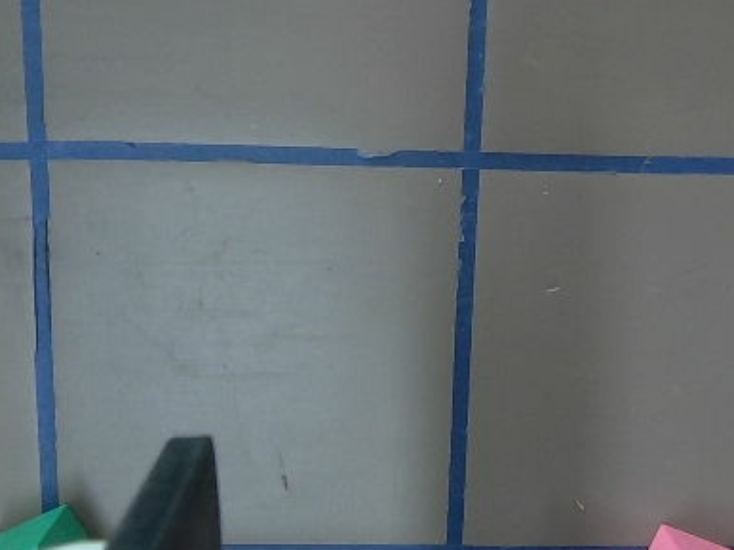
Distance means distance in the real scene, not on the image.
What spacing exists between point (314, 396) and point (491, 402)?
0.342 ft

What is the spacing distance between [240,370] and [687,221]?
0.27 m

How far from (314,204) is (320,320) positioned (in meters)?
0.07

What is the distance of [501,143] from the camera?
1.621 feet

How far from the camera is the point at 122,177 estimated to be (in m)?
0.50

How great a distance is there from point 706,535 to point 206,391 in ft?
1.04

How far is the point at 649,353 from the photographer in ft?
1.70

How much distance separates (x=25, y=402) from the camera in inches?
20.85

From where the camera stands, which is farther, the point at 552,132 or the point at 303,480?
the point at 303,480

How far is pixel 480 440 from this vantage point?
532 millimetres

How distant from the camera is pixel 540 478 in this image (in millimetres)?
536

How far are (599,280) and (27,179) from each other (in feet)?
1.07

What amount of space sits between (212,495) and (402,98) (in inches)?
14.69

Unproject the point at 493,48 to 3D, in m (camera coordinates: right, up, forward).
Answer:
(0.070, 0.125, 0.483)

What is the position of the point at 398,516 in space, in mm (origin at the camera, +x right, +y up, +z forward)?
(19, -145, 543)

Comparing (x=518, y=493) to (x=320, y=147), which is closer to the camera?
(x=320, y=147)

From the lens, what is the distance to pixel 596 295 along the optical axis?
512 mm

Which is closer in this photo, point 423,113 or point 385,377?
point 423,113

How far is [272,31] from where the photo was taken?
0.48 meters

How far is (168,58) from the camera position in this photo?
48.7 cm

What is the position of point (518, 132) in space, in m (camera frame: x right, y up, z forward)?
(0.085, 0.080, 0.492)
